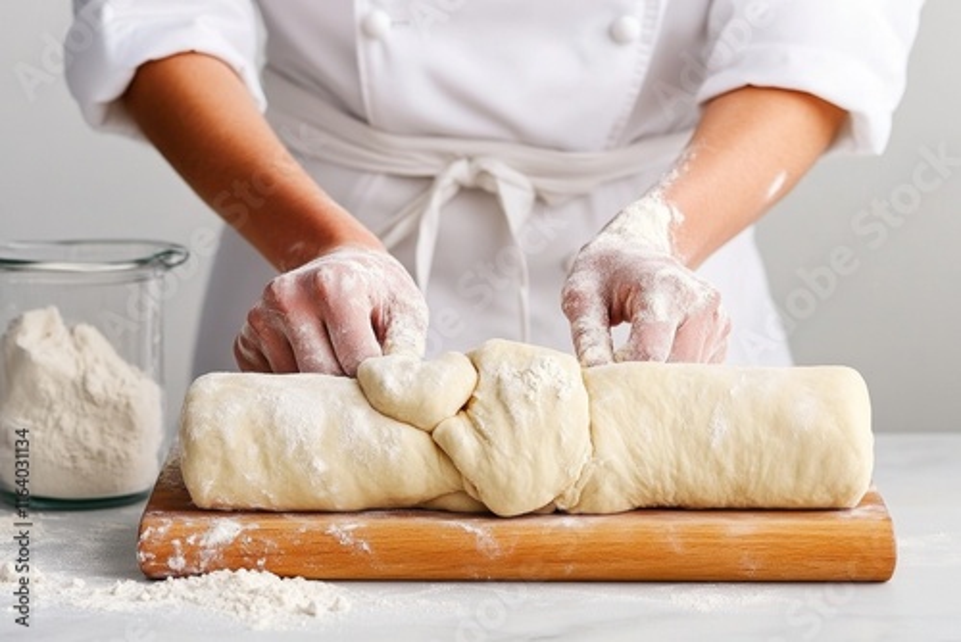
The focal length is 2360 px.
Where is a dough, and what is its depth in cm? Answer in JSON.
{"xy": [527, 433], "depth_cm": 124.2}
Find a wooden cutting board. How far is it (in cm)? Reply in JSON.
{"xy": [514, 543], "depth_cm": 121.5}
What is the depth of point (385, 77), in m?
1.57
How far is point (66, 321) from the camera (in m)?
1.38
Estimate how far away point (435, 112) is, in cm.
158.0
